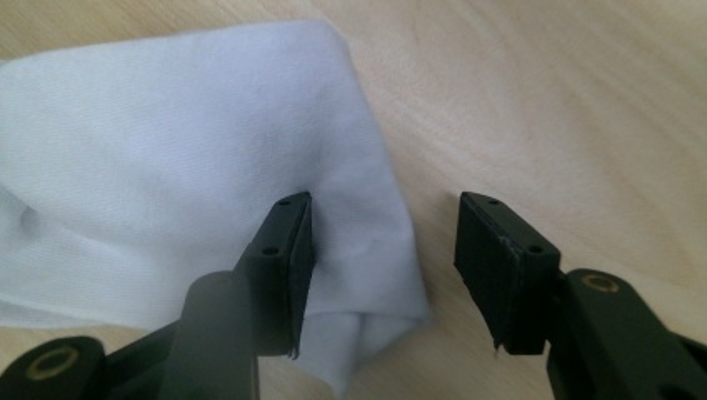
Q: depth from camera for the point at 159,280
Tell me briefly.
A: I'd estimate 0.105 meters.
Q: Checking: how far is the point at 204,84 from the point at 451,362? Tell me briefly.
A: They're about 0.117 meters apart.
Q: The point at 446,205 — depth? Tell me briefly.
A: It's roughly 0.115 meters from the lens.
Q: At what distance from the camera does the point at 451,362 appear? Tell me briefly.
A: Roughly 0.118 meters.
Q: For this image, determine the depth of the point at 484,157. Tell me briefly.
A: The point at 484,157 sits about 0.113 meters away.
